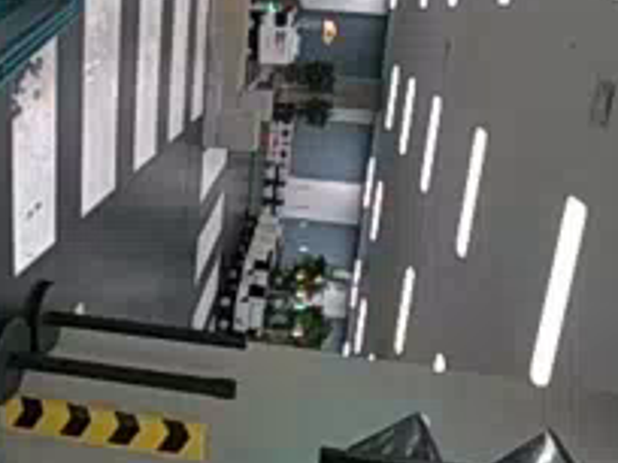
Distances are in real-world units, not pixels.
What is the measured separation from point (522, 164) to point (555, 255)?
1.054 meters

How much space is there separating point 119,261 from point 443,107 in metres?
5.373

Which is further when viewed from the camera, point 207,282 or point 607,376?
point 207,282

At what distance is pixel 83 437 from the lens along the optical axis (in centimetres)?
242.2

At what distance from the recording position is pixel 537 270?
4736 millimetres

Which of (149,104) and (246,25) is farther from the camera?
(246,25)

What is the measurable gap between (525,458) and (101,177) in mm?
2397

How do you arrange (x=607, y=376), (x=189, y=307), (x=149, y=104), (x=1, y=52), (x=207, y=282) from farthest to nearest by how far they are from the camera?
(x=207, y=282), (x=189, y=307), (x=149, y=104), (x=607, y=376), (x=1, y=52)

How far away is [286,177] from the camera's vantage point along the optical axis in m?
13.330

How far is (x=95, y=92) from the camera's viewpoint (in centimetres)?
307.6

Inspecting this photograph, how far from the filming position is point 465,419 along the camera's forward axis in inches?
110.62

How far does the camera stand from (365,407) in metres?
2.798

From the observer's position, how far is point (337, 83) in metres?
12.991

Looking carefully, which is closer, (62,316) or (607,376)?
(62,316)

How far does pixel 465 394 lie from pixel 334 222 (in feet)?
34.464

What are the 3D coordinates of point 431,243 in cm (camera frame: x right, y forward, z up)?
(139.5, 803.5, -12.5)

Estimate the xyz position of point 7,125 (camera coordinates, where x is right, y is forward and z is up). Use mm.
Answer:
(-1067, 2182, 373)

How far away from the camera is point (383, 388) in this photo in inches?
116.41

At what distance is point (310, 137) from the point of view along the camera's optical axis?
1319.5cm

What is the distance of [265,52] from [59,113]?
21.697 feet

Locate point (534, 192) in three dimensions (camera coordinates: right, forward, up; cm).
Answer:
(156.5, 490.8, 29.1)

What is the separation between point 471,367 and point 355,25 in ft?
27.788

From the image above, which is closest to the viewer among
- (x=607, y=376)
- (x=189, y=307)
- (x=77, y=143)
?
(x=77, y=143)
